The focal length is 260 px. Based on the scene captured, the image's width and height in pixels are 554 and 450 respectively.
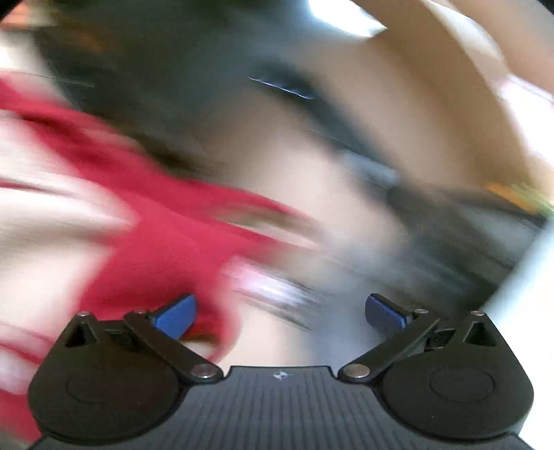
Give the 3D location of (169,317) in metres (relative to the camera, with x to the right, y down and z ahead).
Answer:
(-0.048, 0.032, 0.100)

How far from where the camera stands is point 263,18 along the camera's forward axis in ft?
1.223

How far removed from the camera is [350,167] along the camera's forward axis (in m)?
0.588

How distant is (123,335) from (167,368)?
33 mm

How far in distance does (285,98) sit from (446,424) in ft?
2.035

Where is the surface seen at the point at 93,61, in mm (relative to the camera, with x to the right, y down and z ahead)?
(-379, -359, 318)

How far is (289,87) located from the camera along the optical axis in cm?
52.6

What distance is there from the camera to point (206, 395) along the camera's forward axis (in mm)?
49

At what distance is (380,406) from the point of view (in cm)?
4.5

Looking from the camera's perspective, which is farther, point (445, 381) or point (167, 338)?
point (167, 338)

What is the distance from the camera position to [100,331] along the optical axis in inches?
2.68

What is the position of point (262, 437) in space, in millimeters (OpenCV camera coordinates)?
(-4, 36, 38)

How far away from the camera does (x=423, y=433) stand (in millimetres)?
35

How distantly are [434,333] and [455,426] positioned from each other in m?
0.048

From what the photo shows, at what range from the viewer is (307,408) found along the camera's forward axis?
1.81 inches

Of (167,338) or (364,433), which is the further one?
(167,338)

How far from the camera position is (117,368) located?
0.051 m

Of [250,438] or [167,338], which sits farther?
[167,338]

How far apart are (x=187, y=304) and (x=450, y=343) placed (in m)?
0.112

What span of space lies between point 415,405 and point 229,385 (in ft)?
0.139
